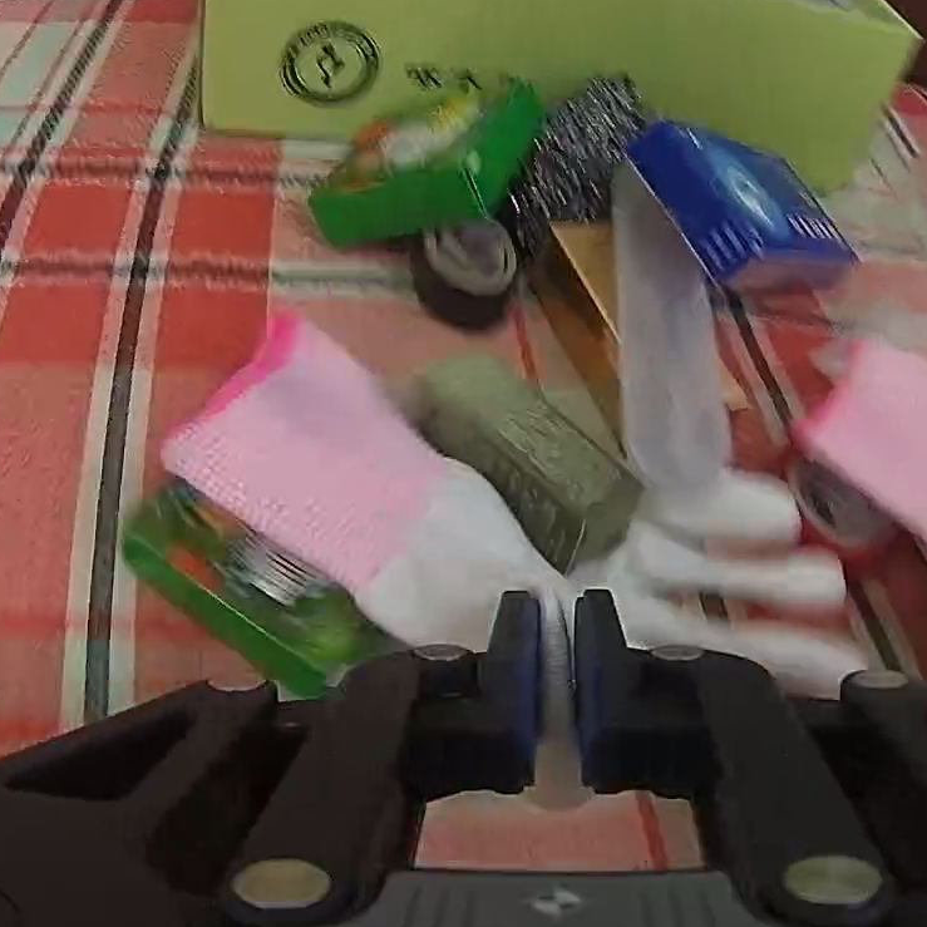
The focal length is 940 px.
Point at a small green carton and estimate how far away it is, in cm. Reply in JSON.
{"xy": [430, 164], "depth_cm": 26.8}
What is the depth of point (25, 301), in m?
0.246
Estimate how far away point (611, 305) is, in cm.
27.4
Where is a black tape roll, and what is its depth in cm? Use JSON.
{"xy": [468, 277], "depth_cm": 27.8}
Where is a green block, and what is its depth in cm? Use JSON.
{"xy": [543, 453], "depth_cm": 20.6}
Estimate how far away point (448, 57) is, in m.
0.316
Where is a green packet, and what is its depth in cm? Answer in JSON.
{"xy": [242, 591], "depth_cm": 18.4}
